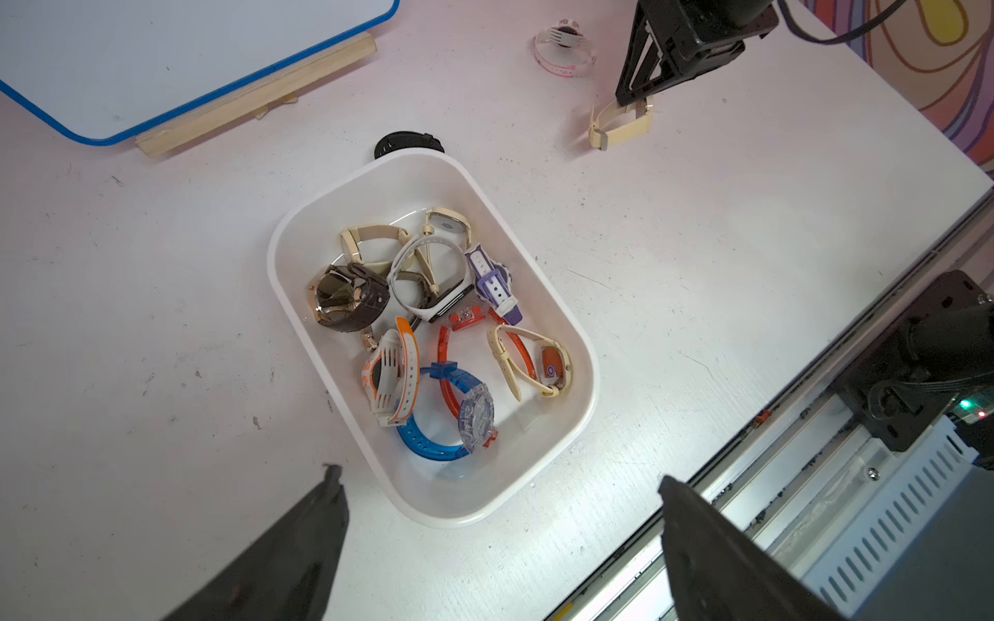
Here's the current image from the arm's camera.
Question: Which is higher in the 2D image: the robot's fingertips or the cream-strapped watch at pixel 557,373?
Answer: The cream-strapped watch at pixel 557,373.

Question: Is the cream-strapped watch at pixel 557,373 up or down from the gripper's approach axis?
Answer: Down.

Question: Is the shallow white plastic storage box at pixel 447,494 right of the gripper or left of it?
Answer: Left.

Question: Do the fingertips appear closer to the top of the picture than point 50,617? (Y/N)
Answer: Y.

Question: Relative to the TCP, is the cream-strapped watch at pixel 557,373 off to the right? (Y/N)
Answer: Y.

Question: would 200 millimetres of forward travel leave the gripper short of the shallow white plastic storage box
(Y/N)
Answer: N.

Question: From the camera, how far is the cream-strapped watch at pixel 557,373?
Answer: 283 millimetres.

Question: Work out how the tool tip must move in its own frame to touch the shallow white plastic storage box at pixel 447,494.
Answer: Left: 37 millimetres, then down: 136 millimetres, then forward: 101 millimetres.

